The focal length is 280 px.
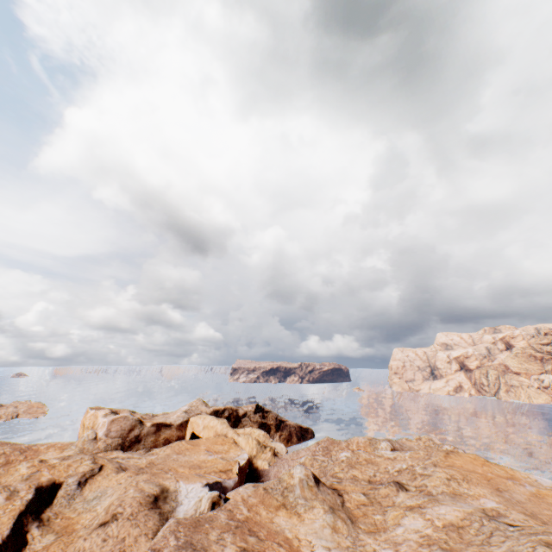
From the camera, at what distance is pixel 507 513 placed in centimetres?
1991

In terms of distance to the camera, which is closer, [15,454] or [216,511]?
[216,511]

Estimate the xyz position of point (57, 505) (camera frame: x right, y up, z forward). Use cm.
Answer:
(-1869, -1965, 2359)

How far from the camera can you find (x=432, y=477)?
25453 millimetres

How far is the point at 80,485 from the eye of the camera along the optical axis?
25.6 metres

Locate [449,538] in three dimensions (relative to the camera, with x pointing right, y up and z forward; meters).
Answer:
(11.13, -16.82, 17.67)

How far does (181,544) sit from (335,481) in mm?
18277

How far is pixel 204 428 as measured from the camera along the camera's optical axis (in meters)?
50.4

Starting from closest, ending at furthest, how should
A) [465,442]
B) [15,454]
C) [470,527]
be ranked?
[470,527]
[15,454]
[465,442]

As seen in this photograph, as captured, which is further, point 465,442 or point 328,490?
point 465,442

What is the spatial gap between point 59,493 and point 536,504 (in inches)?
1592

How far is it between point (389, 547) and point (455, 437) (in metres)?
79.2

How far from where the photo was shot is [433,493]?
2356 centimetres

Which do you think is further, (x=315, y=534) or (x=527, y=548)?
(x=315, y=534)

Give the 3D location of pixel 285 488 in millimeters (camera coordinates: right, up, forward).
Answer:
(811, -17380, 22562)

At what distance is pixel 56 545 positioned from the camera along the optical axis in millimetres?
19141

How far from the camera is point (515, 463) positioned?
59719 mm

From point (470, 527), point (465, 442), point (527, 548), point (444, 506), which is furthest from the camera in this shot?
point (465, 442)

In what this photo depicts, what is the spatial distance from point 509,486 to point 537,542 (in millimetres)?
11933

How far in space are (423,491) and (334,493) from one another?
8.23 meters

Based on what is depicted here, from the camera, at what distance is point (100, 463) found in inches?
1148

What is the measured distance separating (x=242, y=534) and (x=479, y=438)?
293ft

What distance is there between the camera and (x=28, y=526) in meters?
19.9
